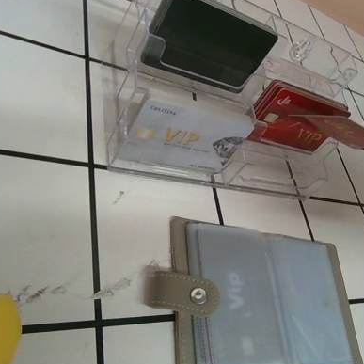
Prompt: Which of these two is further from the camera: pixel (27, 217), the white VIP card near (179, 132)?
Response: the white VIP card near (179, 132)

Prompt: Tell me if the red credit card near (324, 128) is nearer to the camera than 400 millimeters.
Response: yes

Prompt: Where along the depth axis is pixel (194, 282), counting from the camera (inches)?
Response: ~8.5 inches

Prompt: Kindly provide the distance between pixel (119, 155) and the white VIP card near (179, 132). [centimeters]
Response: ~4.4 centimeters

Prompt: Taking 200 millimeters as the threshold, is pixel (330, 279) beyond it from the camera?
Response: yes

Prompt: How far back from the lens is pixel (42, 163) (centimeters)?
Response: ~23.0 centimeters

